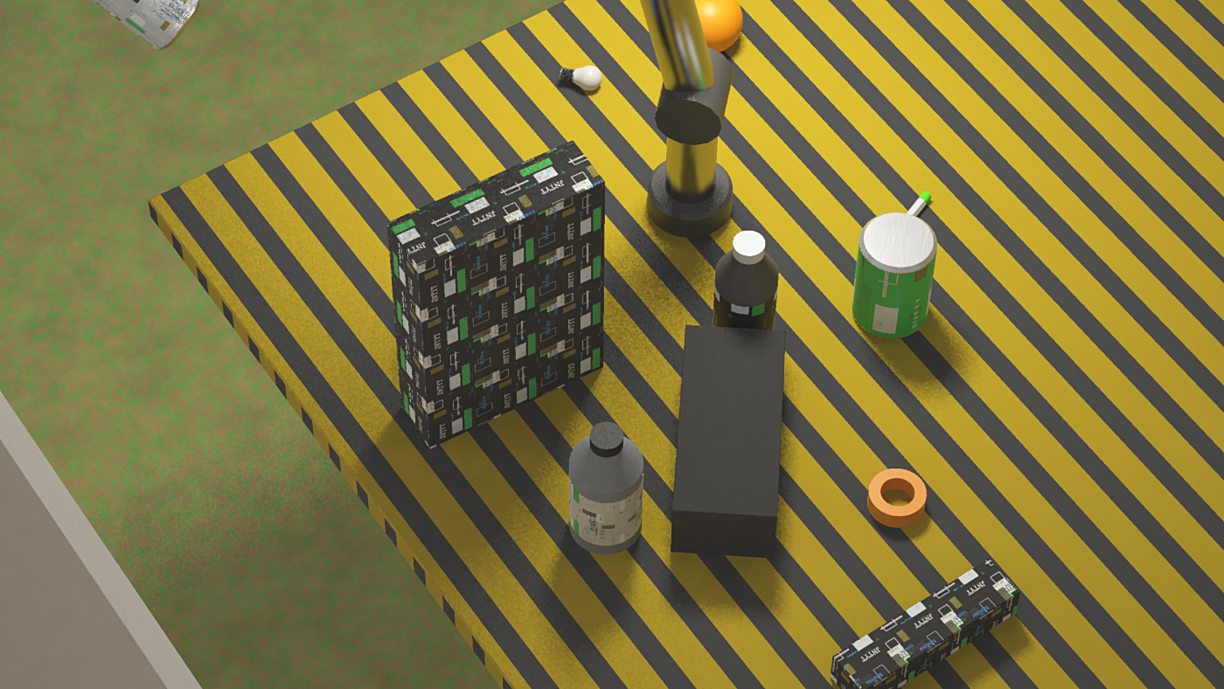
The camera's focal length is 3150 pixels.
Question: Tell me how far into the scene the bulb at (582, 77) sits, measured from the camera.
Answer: 10.6 feet

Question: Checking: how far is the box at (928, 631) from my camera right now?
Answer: 9.2 feet

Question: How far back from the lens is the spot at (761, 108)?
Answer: 10.6 feet

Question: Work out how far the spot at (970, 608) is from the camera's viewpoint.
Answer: 9.2 feet

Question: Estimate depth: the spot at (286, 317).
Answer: 10.0 feet

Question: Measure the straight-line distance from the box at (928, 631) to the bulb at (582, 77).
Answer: 2.4 feet

